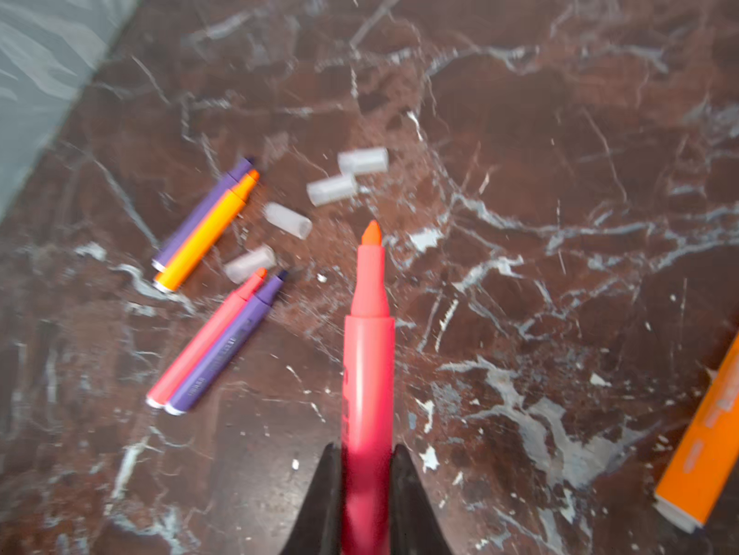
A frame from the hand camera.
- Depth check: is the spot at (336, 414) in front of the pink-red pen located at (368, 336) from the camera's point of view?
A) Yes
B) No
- B
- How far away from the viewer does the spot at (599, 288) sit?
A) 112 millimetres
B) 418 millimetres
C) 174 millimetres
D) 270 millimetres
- C
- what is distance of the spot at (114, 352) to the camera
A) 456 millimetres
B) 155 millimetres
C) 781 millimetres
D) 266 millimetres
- D
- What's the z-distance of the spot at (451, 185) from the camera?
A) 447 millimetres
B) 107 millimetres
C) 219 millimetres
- C
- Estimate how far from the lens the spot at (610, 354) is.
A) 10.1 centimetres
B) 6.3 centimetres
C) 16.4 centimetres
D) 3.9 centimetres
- C
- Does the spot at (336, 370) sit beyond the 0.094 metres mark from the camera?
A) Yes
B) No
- A
